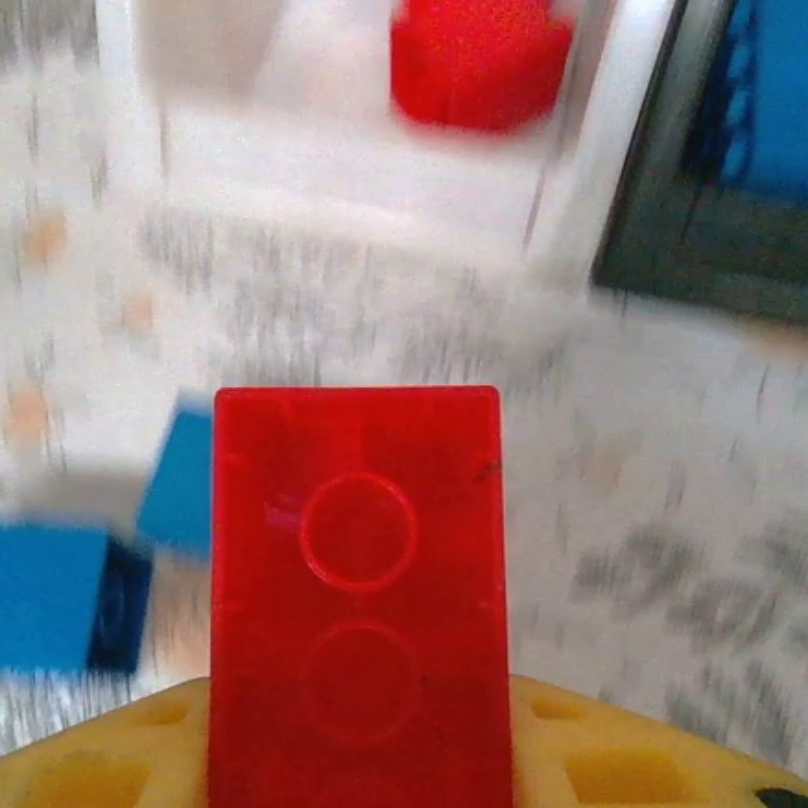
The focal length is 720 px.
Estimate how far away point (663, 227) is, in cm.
15.5
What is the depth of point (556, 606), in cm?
17.0
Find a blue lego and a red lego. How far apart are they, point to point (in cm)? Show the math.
Blue lego: at (13, 598), depth ≈ 14.7 cm
Red lego: at (362, 724), depth ≈ 7.2 cm
Difference in the image plane ≈ 7.0 cm
Depth difference = 14.7 - 7.2 = 7.5 cm
Straight-line distance = sqrt(difference in the image plane^2 + depth difference^2) = sqrt(7.0^2 + 7.5^2) = 10.3 cm
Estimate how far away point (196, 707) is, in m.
0.081
